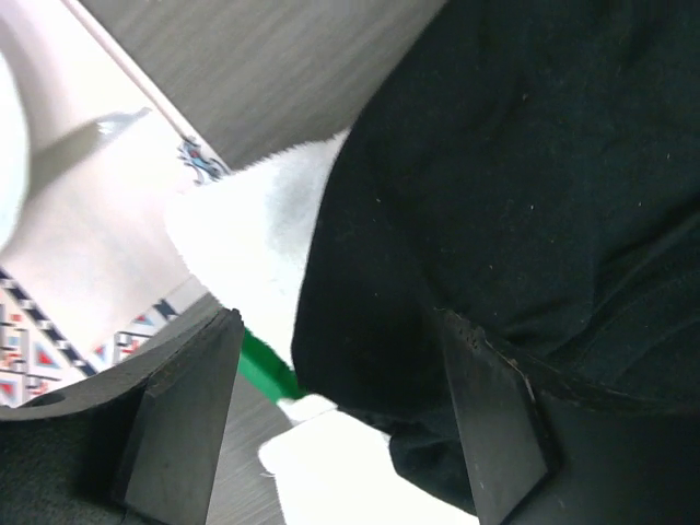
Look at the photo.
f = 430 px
- which is deeper the spot at (32, 462) or the spot at (537, 131)
= spot at (537, 131)
- Between the spot at (455, 165) and the spot at (279, 305), which is at greater depth?
= spot at (279, 305)
- What's the distance from my viewpoint to the spot at (666, 34)? In cm, please. Leave out the unit.
= 16.3
